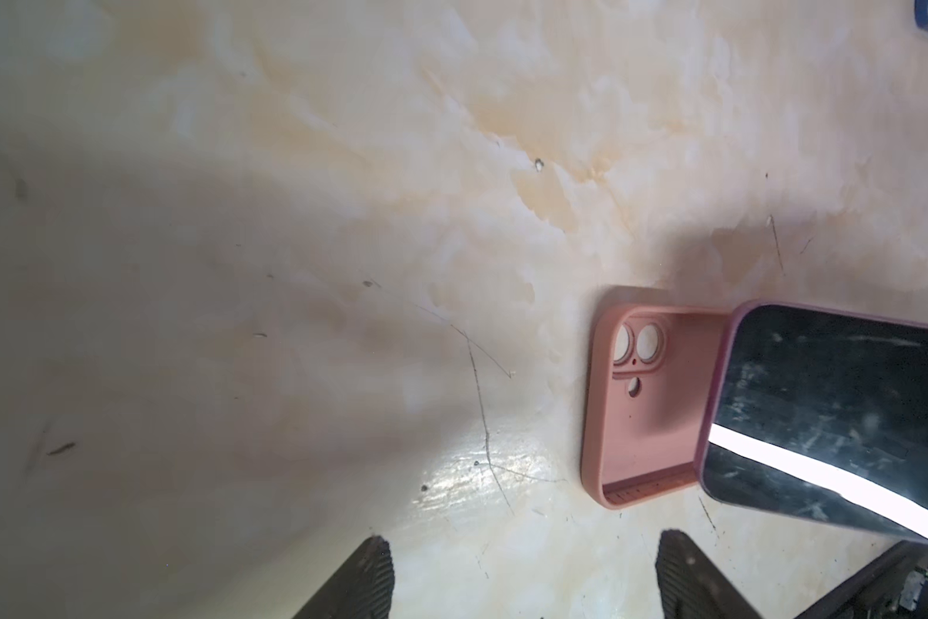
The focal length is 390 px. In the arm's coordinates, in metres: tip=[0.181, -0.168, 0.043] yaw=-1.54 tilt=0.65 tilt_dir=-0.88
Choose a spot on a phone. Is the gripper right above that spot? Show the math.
Phone: at (899, 421)
Spot straight below the gripper: (457, 498)
Error right in the picture ≈ 0.131 m
Error up in the picture ≈ 0.020 m
Picture right, in the arm's axes = (cos(yaw), sin(yaw)) = (cos(-1.54), sin(-1.54)) = (0.031, -1.000)
Picture up, in the arm's axes = (-sin(yaw), cos(yaw)) = (1.000, 0.031)
Move = error right * picture right + error up * picture up = 0.131 * (0.031, -1.000) + 0.020 * (1.000, 0.031) = (0.024, -0.130) m
Target = tip + move = (0.181, -0.168) + (0.024, -0.130) = (0.205, -0.298) m
Distance to move = sqrt(0.024^2 + (-0.130)^2) = 0.132 m
Lined up (within 0.02 m)? 0.132 >= 0.02, so no
